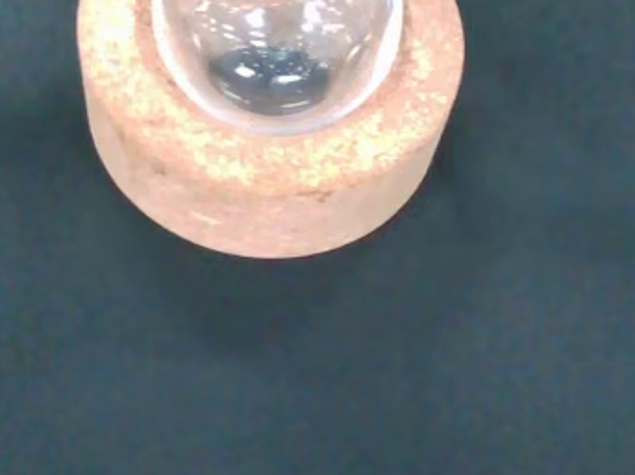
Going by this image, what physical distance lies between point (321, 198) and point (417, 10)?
4.6 centimetres

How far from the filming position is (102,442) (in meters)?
0.21

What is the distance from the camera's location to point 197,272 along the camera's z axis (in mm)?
225

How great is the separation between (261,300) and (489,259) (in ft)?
0.16

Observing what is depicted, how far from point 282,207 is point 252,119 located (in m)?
0.02

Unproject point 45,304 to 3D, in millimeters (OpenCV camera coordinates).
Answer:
(-52, 13, 218)

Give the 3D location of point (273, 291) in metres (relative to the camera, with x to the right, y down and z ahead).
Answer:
(-0.009, 0.011, 0.226)

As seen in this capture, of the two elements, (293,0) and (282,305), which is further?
(282,305)

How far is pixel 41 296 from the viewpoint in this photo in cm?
21.9

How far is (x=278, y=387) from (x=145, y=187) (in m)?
0.05

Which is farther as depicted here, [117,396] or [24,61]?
[24,61]

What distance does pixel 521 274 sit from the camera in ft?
0.77

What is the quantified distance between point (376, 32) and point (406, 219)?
4.3 cm

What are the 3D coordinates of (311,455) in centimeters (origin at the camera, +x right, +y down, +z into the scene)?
(-0.1, 4.1, 21.2)

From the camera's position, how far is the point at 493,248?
0.779 ft

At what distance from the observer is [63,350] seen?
8.45 inches

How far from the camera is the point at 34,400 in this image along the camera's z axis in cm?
20.9

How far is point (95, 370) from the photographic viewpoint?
21.4 centimetres

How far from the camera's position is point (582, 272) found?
0.780 ft

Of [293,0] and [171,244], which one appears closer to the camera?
[293,0]

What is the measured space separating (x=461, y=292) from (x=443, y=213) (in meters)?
0.02
